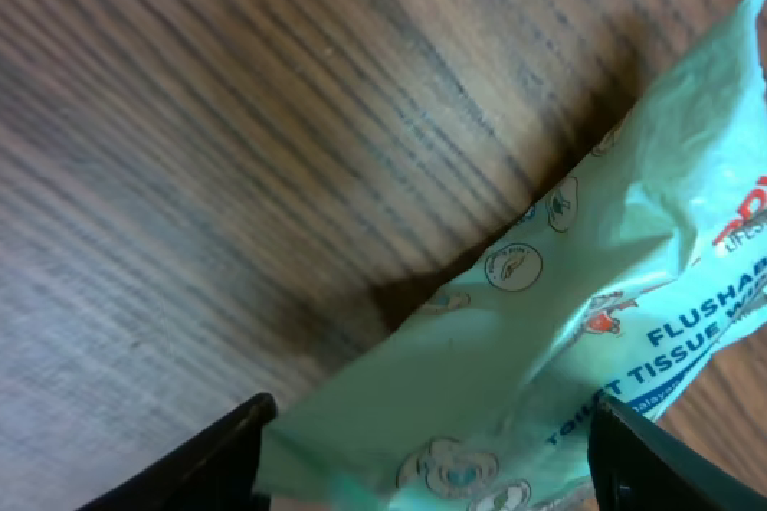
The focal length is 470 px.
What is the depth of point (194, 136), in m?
0.094
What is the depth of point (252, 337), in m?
0.109
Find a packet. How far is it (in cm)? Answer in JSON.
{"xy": [635, 274], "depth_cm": 8.9}
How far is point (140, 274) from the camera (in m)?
0.099
